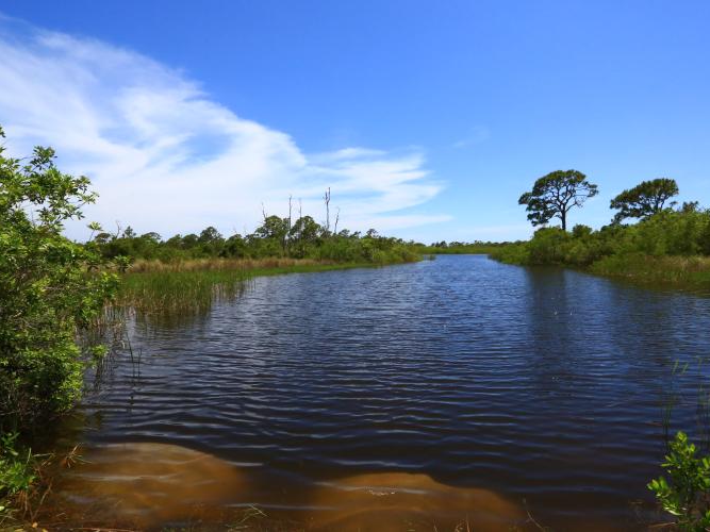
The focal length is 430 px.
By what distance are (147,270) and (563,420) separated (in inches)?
1373

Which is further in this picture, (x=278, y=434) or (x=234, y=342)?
(x=234, y=342)

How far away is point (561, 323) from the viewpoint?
1763cm

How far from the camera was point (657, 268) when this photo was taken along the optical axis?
35.8 metres

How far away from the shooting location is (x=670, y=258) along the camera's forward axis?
36.4 metres

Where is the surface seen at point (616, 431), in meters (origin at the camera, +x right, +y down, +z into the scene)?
(4.61, 2.92, 7.62)

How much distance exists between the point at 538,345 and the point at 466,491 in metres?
9.37

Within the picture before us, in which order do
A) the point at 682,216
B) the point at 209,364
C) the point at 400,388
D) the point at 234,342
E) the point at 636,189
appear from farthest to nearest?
the point at 636,189 > the point at 682,216 > the point at 234,342 > the point at 209,364 > the point at 400,388

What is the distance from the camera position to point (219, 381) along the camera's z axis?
430 inches

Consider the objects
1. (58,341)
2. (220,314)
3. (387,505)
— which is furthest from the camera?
(220,314)

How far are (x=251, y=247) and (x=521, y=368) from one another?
53.3 meters

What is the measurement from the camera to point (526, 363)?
12.1 meters

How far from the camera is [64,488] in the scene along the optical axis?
5.83m

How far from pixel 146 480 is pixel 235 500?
58.3 inches

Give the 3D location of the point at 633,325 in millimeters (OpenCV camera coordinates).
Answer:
(10784, 2295, 16750)

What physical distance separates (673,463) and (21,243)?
26.6ft

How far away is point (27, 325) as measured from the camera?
22.9 ft

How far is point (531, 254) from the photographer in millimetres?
62997

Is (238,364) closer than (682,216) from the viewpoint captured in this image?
Yes

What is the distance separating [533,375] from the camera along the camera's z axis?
11.1m

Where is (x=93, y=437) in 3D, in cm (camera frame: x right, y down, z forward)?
(-469, 308, 761)

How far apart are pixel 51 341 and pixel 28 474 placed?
234cm

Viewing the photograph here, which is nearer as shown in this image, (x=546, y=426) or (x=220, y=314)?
(x=546, y=426)
